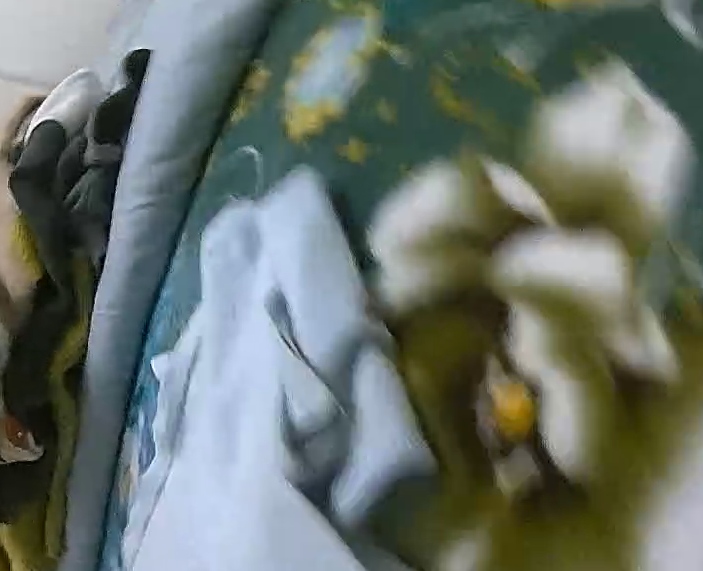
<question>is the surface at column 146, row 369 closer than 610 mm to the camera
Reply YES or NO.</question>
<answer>YES</answer>
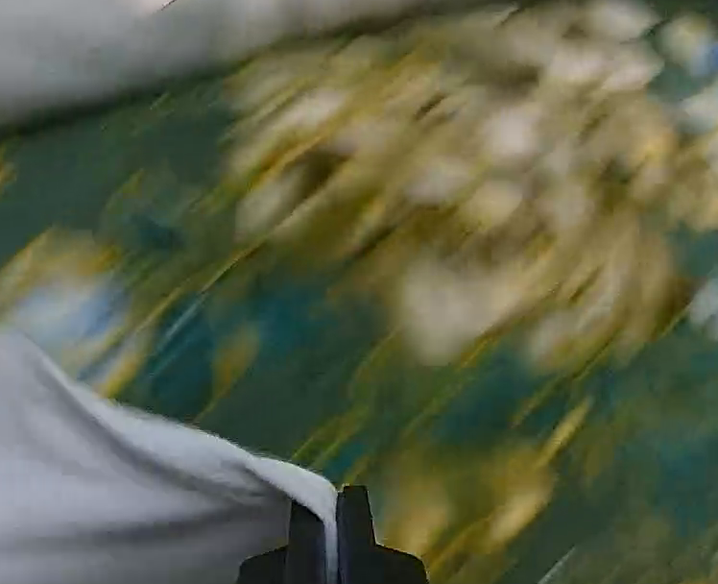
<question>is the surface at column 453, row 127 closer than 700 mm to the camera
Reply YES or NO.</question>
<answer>YES</answer>
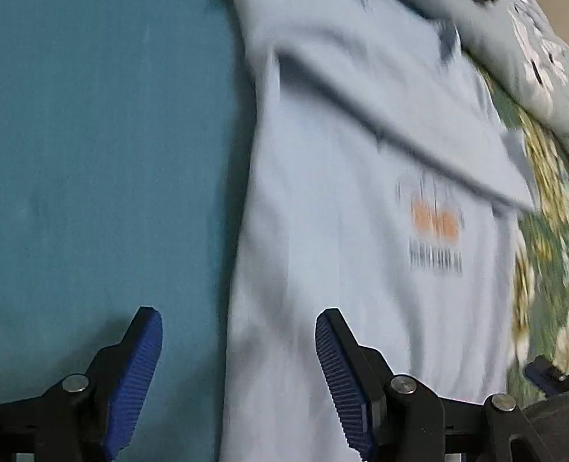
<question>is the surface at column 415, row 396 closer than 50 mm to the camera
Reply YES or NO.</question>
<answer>NO</answer>
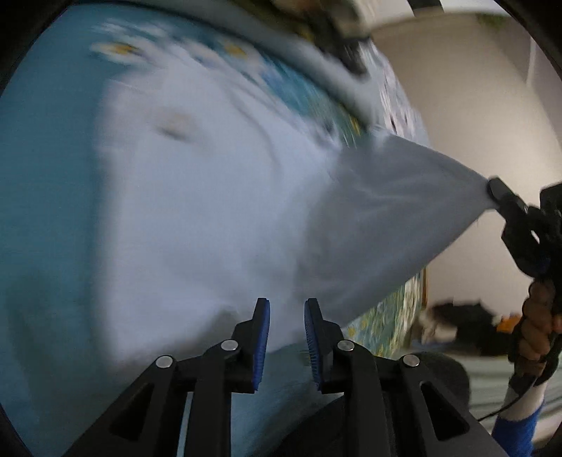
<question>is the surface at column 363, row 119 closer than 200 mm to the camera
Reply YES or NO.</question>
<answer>NO</answer>
